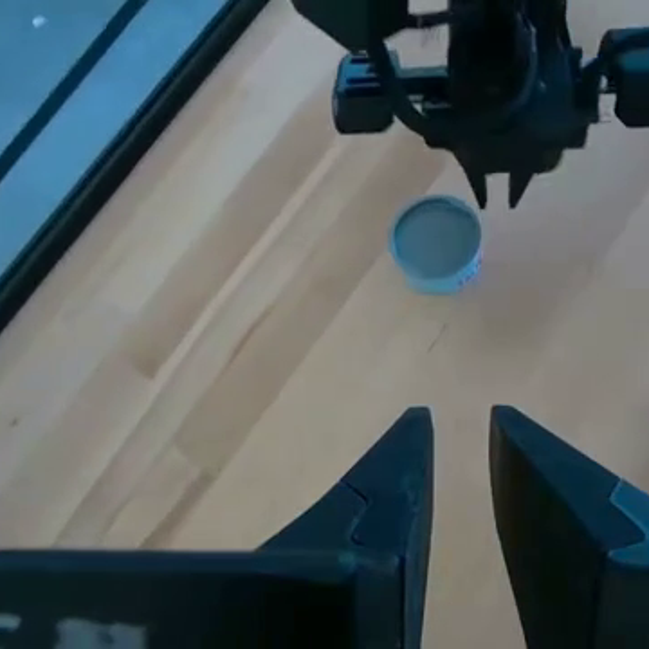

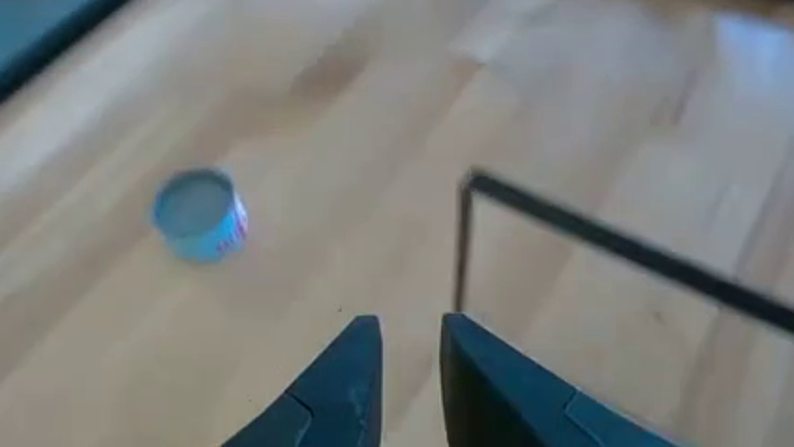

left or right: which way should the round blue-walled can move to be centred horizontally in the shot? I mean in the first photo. Left
